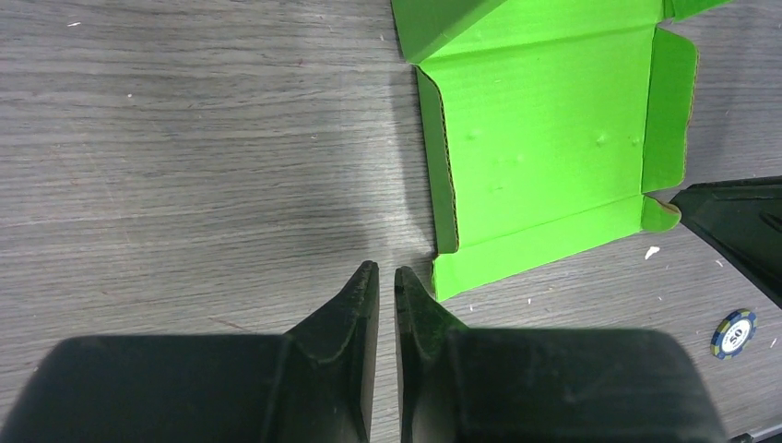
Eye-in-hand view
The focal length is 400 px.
Please state where the small blue round token is relative to the camera as three numbers (x, y, z) in centimeters, using axes x forward, y left, z up.
Answer:
(27.8, -24.3, -7.6)
